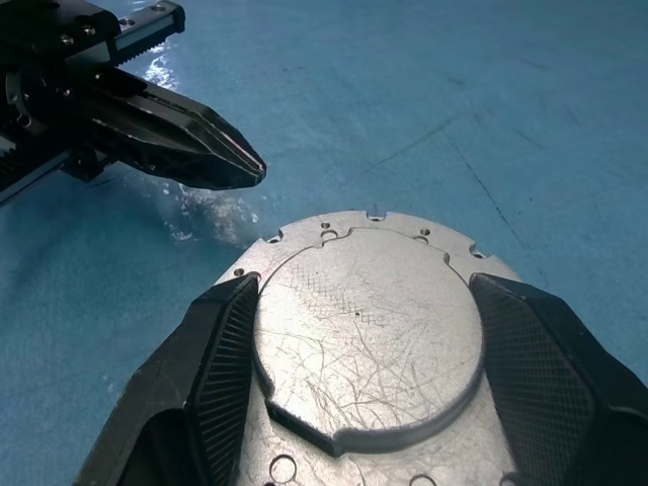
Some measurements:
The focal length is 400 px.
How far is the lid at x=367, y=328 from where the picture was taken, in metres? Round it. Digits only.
0.09
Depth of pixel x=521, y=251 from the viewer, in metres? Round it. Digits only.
0.17
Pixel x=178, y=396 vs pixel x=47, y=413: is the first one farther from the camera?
no
